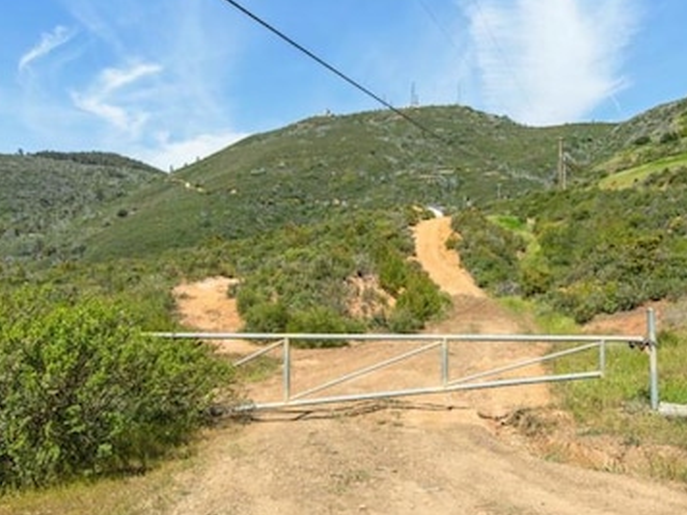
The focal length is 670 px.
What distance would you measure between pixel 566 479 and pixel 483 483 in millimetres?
825

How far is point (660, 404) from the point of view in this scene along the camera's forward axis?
8312 millimetres

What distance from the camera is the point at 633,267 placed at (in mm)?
20306

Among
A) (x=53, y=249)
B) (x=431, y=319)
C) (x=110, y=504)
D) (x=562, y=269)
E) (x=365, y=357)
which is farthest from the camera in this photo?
(x=53, y=249)

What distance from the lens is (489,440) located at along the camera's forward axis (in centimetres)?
849

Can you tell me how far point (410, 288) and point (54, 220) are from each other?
6366cm

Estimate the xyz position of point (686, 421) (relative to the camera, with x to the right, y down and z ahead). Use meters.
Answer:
(4.05, 1.94, 7.72)

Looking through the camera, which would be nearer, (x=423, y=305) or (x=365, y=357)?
(x=365, y=357)

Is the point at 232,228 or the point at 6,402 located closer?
the point at 6,402

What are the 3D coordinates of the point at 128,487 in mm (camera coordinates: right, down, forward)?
(-2166, 2323, 7025)

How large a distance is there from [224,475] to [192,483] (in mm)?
366

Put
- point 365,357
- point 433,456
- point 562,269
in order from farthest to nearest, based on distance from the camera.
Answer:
point 562,269
point 365,357
point 433,456

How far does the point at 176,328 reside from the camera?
51.3 ft

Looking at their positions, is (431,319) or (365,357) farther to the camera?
(431,319)

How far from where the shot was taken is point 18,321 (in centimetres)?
786

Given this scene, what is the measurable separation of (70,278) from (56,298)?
2035 centimetres

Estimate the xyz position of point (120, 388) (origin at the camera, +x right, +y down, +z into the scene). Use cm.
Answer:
(-251, 148, 783)

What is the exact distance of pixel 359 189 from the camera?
75.9 metres

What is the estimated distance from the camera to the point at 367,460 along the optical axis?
7.67 meters

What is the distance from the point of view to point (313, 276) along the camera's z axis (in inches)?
937

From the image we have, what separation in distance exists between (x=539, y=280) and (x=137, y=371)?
18.6m

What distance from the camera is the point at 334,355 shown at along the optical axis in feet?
53.8

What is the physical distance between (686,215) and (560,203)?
457 inches
